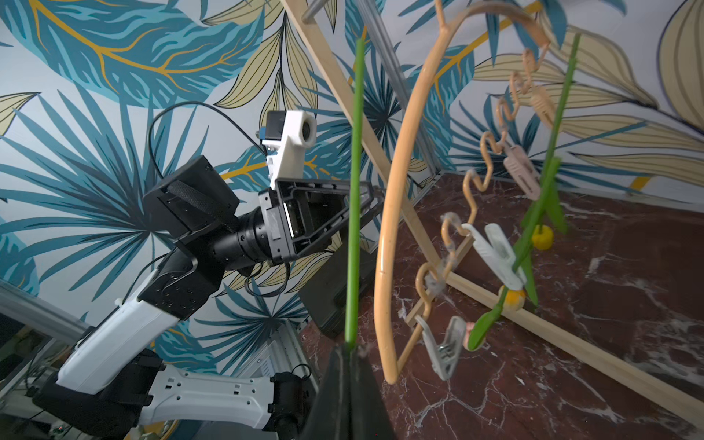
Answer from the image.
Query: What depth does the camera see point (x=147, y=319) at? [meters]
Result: 0.290 meters.
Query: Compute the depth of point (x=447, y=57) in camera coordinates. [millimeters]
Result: 624 millimeters.
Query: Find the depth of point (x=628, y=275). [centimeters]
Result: 42.1 centimeters.
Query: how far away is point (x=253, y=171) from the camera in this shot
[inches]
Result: 25.5 inches.
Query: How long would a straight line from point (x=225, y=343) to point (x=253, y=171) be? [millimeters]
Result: 488 millimeters.
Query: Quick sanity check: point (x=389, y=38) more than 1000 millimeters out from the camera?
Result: No.
